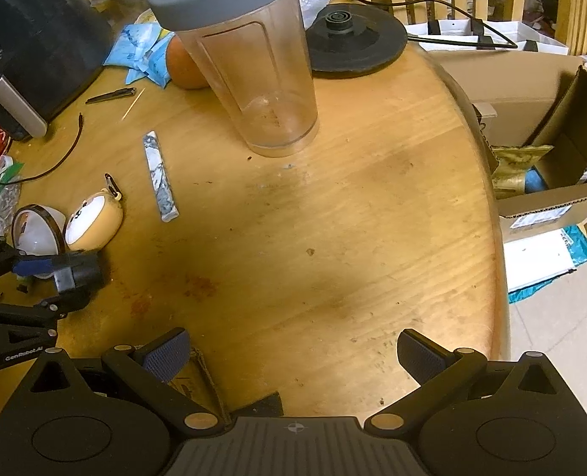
Okay, pixel x=542, y=215 versus pixel x=268, y=198: which one's closer to the camera? Format: JSON Answer: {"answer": "pixel x=268, y=198"}
Could you estimate how far pixel x=496, y=317 is from the camera? I need it in mm. Format: JSON Answer: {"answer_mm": 198}
Depth check: which is nearer the camera, pixel x=406, y=295 or pixel x=388, y=28? Format: JSON Answer: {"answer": "pixel x=406, y=295"}
Is pixel x=307, y=289 less than 100 millimetres from the camera? Format: JSON Answer: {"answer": false}
Pixel x=406, y=295 to pixel x=542, y=215, how far? I need it in mm. Format: JSON Answer: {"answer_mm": 374}
In this picture, how far from the camera is pixel x=517, y=330? I need it in mm. Format: JSON Answer: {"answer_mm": 771}
How much is the distance from pixel x=517, y=330 to pixel x=268, y=198? I need it in mm. Format: JSON Answer: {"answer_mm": 927}
